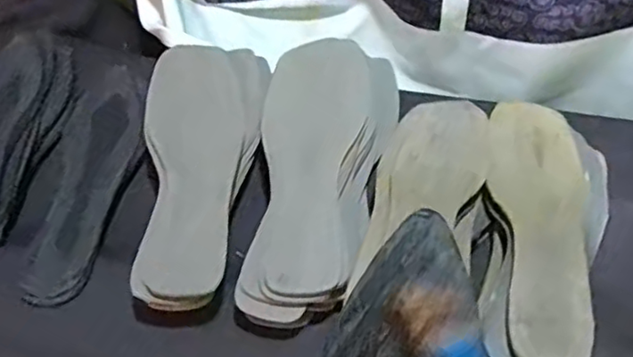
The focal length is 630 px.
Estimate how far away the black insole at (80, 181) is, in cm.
59.4
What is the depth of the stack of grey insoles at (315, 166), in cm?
53.8
